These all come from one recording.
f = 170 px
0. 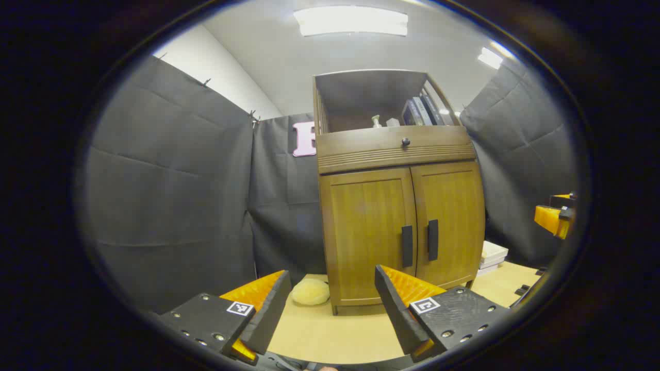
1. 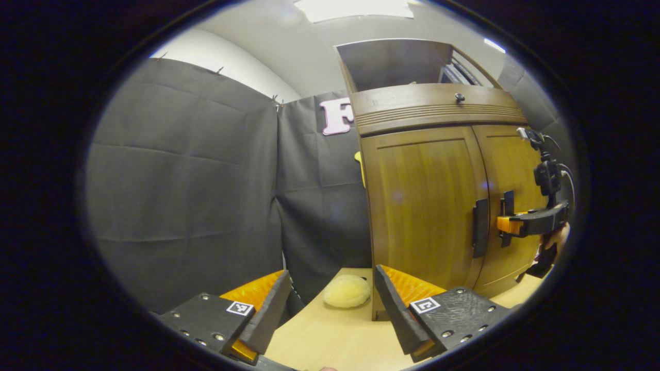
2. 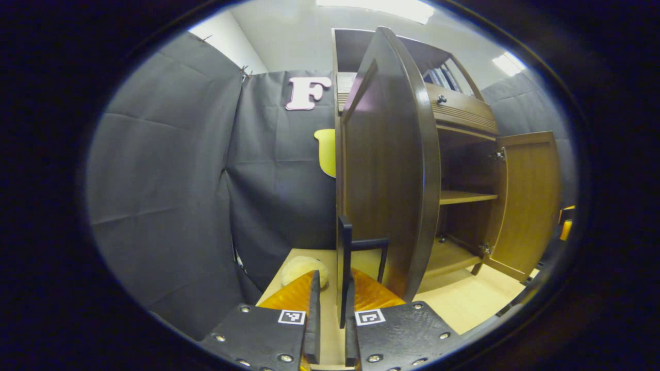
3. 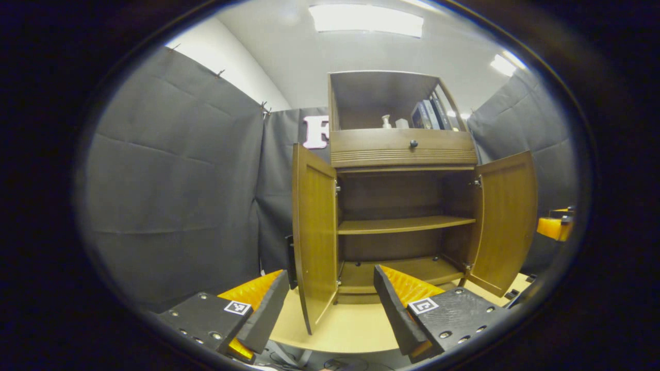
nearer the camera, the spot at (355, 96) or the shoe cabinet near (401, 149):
The shoe cabinet near (401, 149)
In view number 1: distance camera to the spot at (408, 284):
3.5 in
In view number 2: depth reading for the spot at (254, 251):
37.8 in
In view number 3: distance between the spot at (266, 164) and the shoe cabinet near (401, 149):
42.0 in
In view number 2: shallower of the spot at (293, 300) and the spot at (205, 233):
The spot at (293, 300)
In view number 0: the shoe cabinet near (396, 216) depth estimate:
14.7 in
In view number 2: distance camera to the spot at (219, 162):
31.5 in
